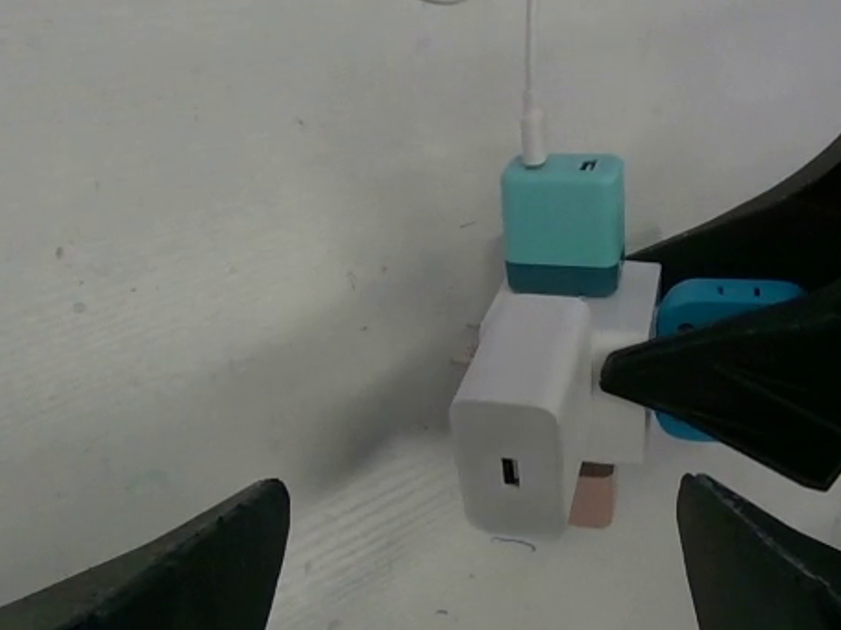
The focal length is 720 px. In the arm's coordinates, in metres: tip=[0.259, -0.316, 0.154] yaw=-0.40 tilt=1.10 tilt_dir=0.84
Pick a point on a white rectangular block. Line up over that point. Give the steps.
White rectangular block: pixel (522, 401)
Where the gripper would land: (287, 487)
Gap right in the picture ≈ 0.031 m
Gap up in the picture ≈ 0.024 m
Picture right, in the arm's axes = (cos(yaw), sin(yaw)) = (cos(-0.40), sin(-0.40)) = (0.921, -0.389)
Picture up, in the arm's axes = (-sin(yaw), cos(yaw)) = (0.389, 0.921)
Move = gap right × picture right + gap up × picture up = 0.031 × (0.921, -0.389) + 0.024 × (0.389, 0.921) = (0.038, 0.010) m
Target = tip + move = (0.259, -0.316) + (0.038, 0.010) = (0.297, -0.306) m
Distance to move = √(0.038² + 0.010²) = 0.039 m
Lined up to begin with (within 0.02 m)? 0.039 ≥ 0.02, so no
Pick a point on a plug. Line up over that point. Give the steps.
Plug: pixel (562, 204)
Where the gripper would land: (287, 487)
Gap right in the picture ≈ 0.061 m
Gap up in the picture ≈ 0.094 m
Picture right, in the arm's axes = (cos(yaw), sin(yaw)) = (cos(-0.40), sin(-0.40)) = (0.921, -0.389)
Picture up, in the arm's axes = (-sin(yaw), cos(yaw)) = (0.389, 0.921)
Move = gap right × picture right + gap up × picture up = 0.061 × (0.921, -0.389) + 0.094 × (0.389, 0.921) = (0.093, 0.063) m
Target = tip + move = (0.259, -0.316) + (0.093, 0.063) = (0.352, -0.253) m
Distance to move = √(0.093² + 0.063²) = 0.112 m
Lined up to begin with (within 0.02 m)? 0.112 ≥ 0.02, so no
